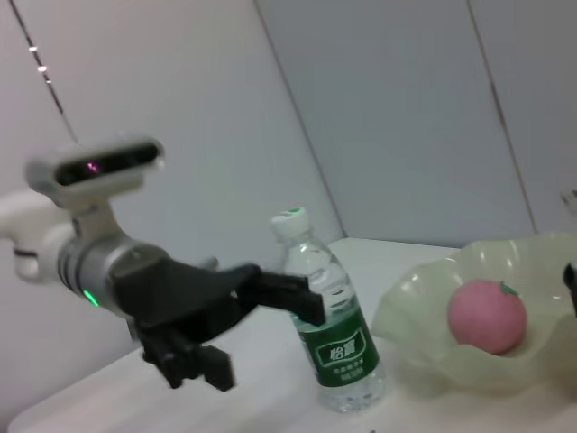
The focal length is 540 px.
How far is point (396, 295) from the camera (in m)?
0.527
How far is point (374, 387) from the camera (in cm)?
46.2
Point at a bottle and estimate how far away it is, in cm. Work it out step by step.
Pixel: (331, 329)
Edges: (288, 210), (361, 407)
Span in pixels = sqrt((361 - 288)^2 + (407 - 210)^2) = 210 px
Actual span ≈ 17.6 cm
Distance from the camera = focal length * actual span / span in pixels = 540 * 17.6 / 210 = 45.3 cm
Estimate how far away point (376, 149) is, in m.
0.792
